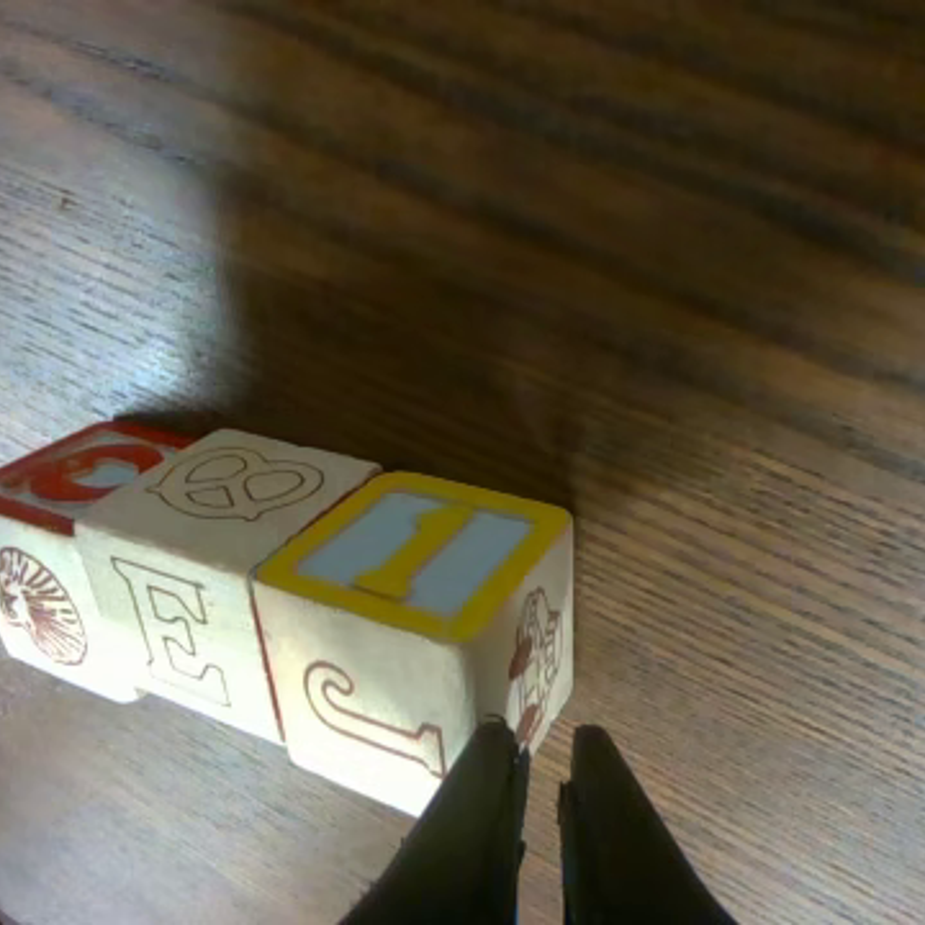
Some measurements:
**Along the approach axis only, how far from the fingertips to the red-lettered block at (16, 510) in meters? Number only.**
0.033

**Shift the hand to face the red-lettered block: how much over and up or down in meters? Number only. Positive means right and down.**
-0.075, -0.015

